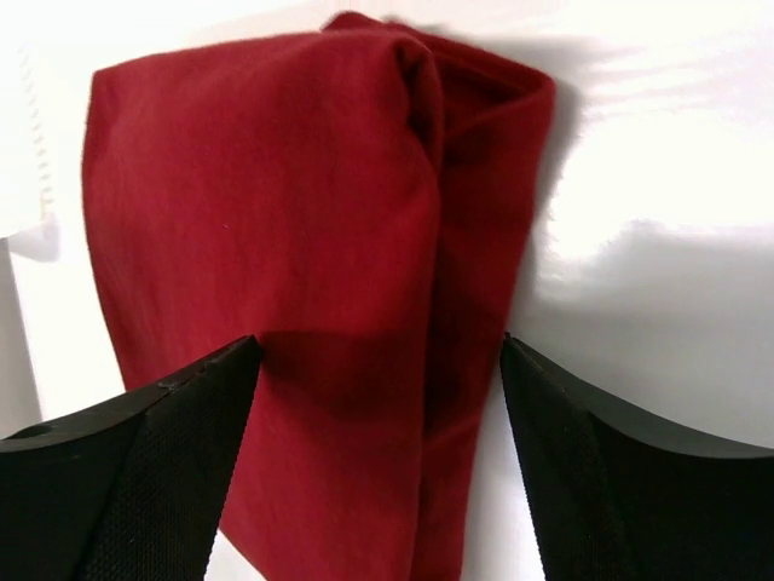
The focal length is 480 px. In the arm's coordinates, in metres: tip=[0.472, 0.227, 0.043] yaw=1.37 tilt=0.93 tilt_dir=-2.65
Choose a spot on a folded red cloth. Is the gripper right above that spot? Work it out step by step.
Folded red cloth: at (302, 266)
Spot straight below the gripper: (379, 348)
Error right in the image ≈ -0.011 m
Error up in the image ≈ 0.027 m
Image right, in the arm's axes = (cos(yaw), sin(yaw)) = (cos(1.37), sin(1.37)) = (0.199, 0.980)
Image up, in the arm's axes = (-sin(yaw), cos(yaw)) = (-0.980, 0.199)
Move = error right × image right + error up × image up = -0.011 × (0.199, 0.980) + 0.027 × (-0.980, 0.199) = (-0.029, -0.005) m
Target = tip + move = (0.472, 0.227) + (-0.029, -0.005) = (0.443, 0.222) m
Length of the move = √((-0.029)² + (-0.005)²) = 0.029 m
Lined up (within 0.02 m)? 0.029 ≥ 0.02, so no
